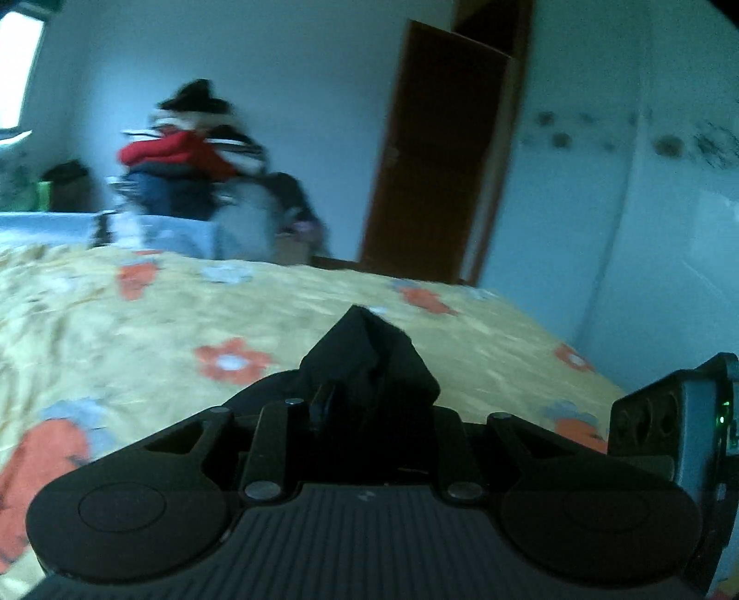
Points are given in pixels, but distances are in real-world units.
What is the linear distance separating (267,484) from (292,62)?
2627mm

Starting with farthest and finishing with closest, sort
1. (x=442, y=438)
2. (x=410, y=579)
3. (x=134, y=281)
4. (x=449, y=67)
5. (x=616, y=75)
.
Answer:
(x=449, y=67)
(x=616, y=75)
(x=134, y=281)
(x=442, y=438)
(x=410, y=579)

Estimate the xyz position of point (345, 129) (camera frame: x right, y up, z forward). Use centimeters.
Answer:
(-14.2, 128.8, 220.6)

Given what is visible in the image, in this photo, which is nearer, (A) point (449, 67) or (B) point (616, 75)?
(B) point (616, 75)

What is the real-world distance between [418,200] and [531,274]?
56.90 inches

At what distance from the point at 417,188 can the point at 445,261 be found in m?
0.616

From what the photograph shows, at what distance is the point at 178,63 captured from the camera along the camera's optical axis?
5.667 ft

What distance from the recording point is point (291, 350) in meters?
0.446

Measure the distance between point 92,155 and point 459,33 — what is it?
3.004 meters

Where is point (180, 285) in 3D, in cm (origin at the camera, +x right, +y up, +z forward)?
(-33.1, 4.4, 55.2)

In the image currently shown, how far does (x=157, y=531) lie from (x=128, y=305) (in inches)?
20.81

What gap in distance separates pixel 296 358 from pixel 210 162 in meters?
1.680

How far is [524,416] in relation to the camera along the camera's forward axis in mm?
398

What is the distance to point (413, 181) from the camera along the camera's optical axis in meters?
2.399

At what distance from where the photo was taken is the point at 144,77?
1.702 m

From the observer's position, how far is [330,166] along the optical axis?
229.8cm

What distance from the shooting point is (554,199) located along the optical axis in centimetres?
109.9

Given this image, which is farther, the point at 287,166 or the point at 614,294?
the point at 287,166

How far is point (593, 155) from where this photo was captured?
0.894 meters

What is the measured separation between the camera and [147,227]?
828 millimetres

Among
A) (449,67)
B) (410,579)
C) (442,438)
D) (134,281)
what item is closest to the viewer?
(410,579)

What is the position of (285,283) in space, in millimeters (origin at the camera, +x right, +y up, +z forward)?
(-157, 53, 658)

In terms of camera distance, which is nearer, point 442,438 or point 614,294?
point 442,438
